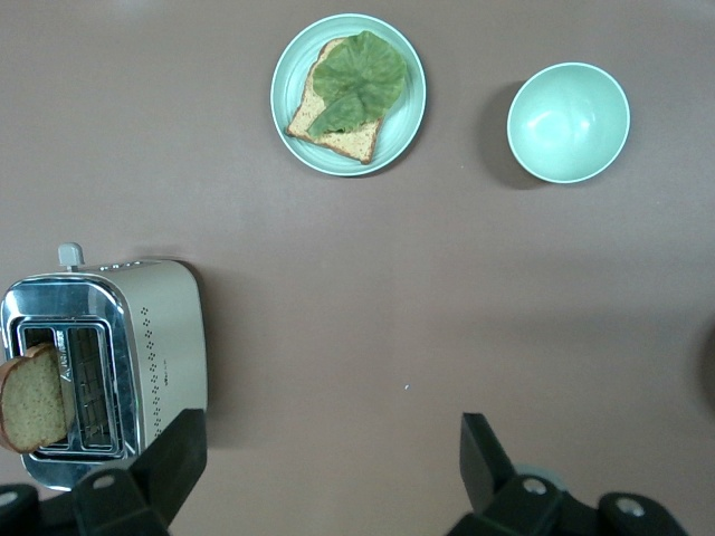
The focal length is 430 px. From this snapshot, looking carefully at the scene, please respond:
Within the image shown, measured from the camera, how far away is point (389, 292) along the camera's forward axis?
0.595 m

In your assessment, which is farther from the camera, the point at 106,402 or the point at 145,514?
the point at 106,402

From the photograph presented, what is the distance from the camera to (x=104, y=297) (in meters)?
0.452

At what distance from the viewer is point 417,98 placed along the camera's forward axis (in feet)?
1.791

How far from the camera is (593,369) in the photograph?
57.9cm

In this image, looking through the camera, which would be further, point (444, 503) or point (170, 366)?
point (444, 503)

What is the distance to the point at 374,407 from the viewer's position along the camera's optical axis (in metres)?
0.619

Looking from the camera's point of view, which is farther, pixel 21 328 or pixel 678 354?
pixel 678 354

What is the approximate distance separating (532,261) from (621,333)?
15.2 cm

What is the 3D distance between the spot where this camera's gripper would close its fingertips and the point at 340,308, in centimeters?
44.1

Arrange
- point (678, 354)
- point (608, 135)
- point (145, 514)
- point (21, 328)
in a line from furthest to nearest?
point (678, 354)
point (608, 135)
point (21, 328)
point (145, 514)

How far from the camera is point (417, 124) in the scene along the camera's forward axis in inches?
21.41

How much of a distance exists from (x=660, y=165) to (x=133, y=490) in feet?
2.095

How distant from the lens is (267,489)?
25.85 inches

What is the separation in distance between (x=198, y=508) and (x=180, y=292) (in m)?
0.363

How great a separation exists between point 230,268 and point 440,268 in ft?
0.966

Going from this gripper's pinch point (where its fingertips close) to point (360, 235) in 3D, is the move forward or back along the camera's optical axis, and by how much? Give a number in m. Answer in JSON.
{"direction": "forward", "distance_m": 0.425}

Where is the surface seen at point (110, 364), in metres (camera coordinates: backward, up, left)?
(-0.464, -0.099, 0.271)

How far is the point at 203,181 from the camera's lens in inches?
23.79

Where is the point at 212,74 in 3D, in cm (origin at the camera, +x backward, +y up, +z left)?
(-58.3, 26.9, 20.1)

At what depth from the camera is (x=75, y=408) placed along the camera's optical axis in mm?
481

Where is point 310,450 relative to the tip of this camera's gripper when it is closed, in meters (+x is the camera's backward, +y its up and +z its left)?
(-0.475, -0.201, 0.065)

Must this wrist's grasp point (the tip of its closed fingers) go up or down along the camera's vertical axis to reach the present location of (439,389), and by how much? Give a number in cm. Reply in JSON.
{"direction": "down", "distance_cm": 10.0}

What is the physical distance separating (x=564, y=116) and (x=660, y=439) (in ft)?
1.475

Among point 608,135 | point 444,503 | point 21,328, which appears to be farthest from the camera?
point 444,503

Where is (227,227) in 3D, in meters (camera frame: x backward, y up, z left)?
(-0.609, 0.064, 0.188)

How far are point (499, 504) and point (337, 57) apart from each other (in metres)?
0.549
